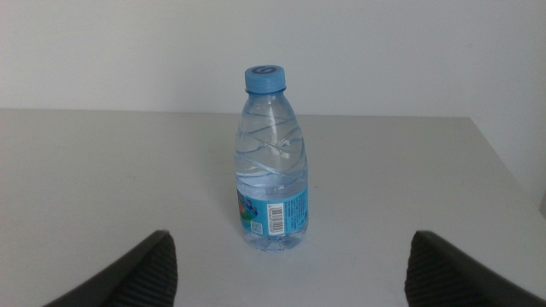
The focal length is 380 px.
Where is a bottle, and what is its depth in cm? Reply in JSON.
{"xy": [271, 162], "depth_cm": 31.8}
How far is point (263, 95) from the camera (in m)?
0.305
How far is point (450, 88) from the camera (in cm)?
59.9
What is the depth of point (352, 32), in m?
0.573
